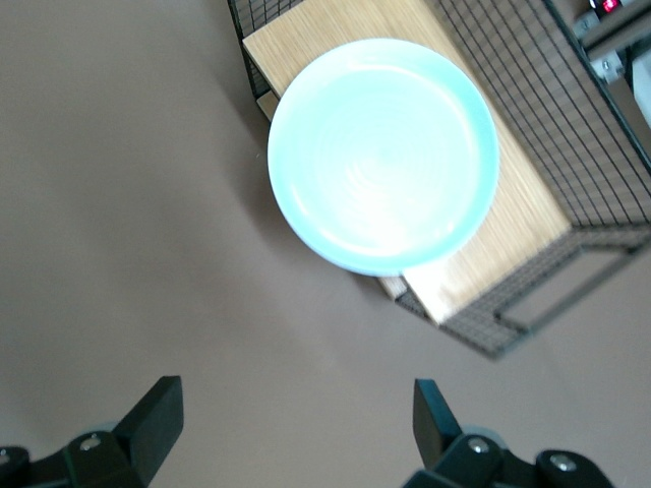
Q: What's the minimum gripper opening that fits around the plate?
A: 6.8 in
